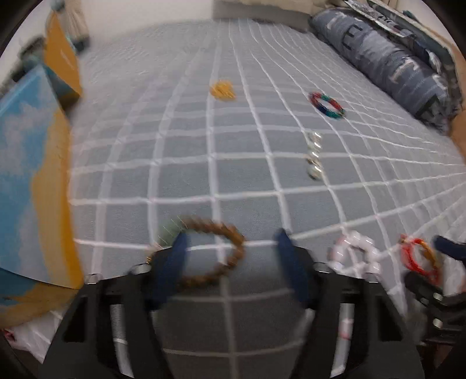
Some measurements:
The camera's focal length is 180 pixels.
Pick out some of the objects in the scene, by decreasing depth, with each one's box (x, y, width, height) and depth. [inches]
red and green bracelet: [308, 92, 37, 27], 9.2 in
yellow hair tie: [210, 80, 26, 21], 8.7 in
brown bead bracelet: [177, 217, 68, 74], 4.6 in

